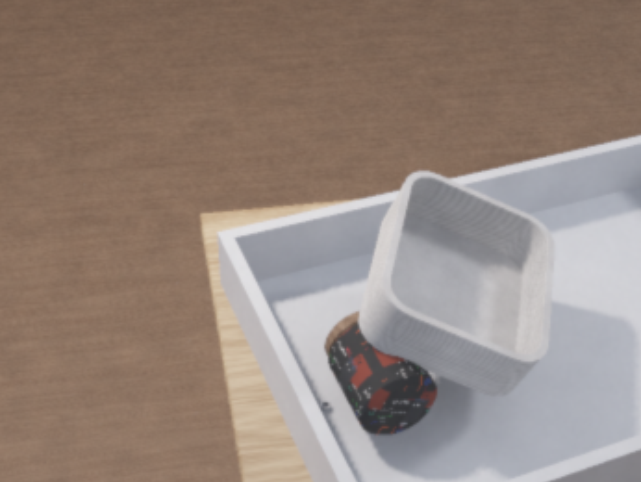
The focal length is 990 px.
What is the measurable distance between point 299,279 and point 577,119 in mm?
1521

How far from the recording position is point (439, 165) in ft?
7.491

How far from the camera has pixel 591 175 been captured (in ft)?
3.951

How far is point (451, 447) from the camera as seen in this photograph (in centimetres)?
94.2

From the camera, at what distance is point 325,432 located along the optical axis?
86.2cm

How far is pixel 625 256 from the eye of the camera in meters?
1.155

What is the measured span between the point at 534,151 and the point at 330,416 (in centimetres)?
150.7

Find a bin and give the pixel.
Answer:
[460, 284]

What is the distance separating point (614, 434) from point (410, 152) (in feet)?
4.645

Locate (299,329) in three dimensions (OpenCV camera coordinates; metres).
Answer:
(-0.023, 0.093, 1.053)

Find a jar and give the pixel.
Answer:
(377,380)

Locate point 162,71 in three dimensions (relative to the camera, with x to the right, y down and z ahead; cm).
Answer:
(-39.2, -41.8, 252.9)

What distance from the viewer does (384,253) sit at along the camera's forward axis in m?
0.945

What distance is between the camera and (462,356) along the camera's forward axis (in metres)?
0.902

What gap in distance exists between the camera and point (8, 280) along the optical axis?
1963mm
